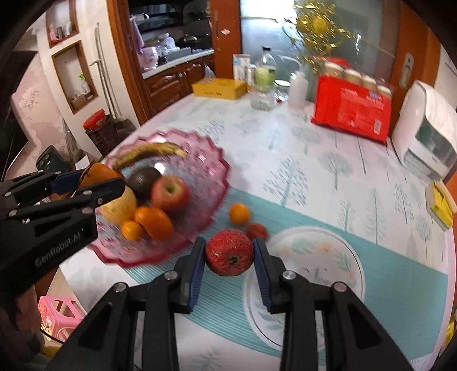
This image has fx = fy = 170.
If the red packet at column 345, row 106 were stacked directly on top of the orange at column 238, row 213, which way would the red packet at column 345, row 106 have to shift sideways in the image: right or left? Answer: Left
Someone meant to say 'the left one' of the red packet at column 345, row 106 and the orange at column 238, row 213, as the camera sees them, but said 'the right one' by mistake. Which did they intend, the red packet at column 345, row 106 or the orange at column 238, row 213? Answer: The orange
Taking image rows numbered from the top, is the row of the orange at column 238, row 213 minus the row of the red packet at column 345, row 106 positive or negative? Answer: Positive
